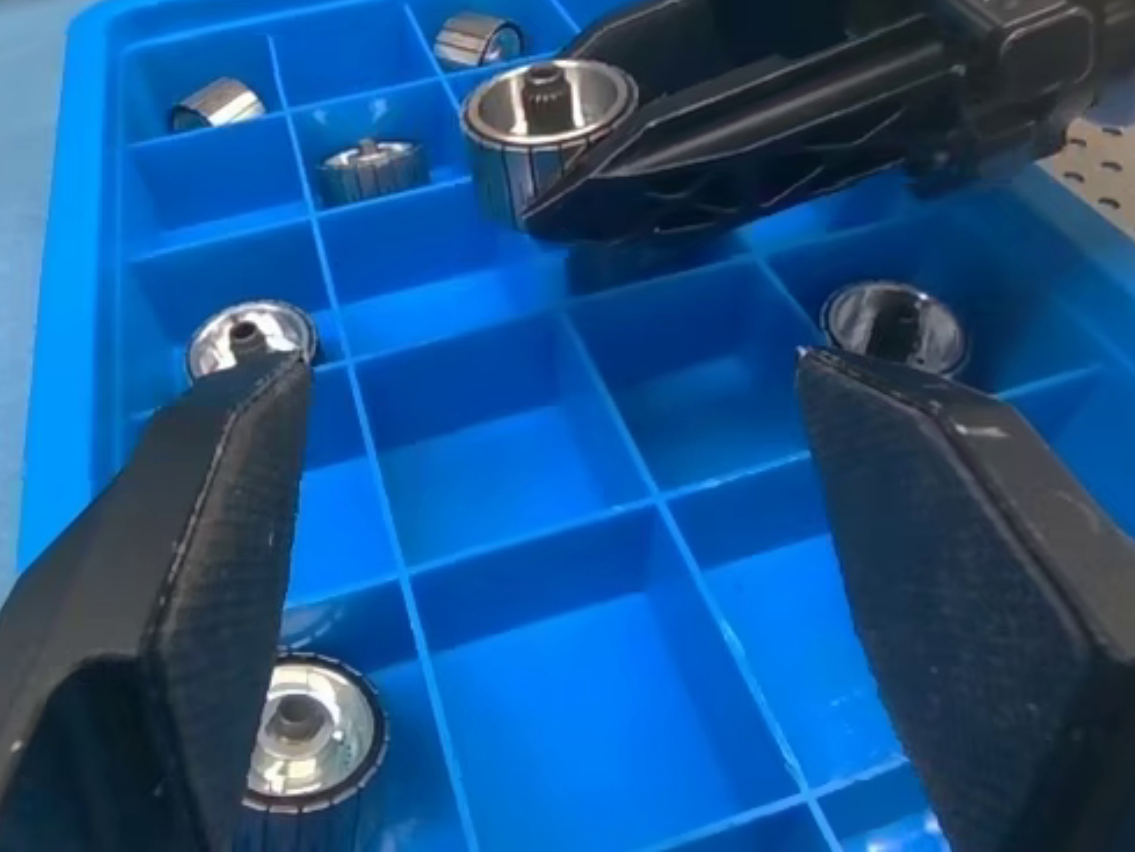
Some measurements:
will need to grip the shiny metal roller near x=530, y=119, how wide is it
4 cm
